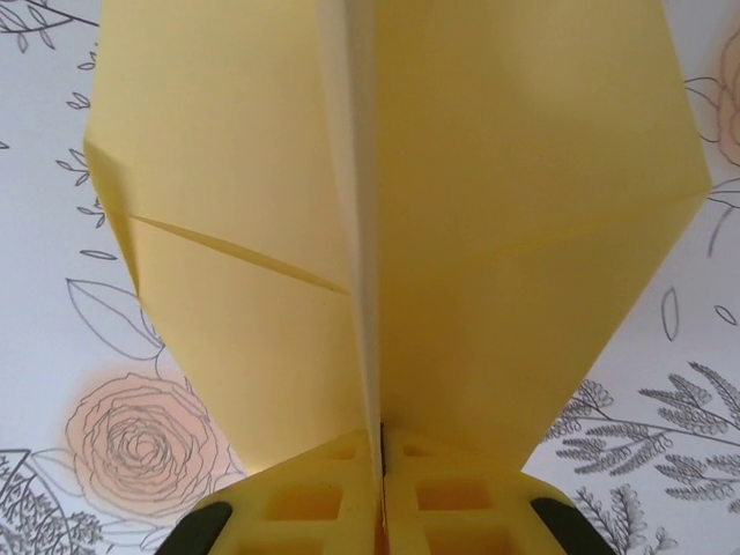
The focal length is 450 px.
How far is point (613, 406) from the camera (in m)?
0.112
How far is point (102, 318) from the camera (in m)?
0.104
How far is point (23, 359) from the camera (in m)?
0.106
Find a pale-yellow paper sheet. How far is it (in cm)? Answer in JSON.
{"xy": [397, 213], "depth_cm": 9.7}
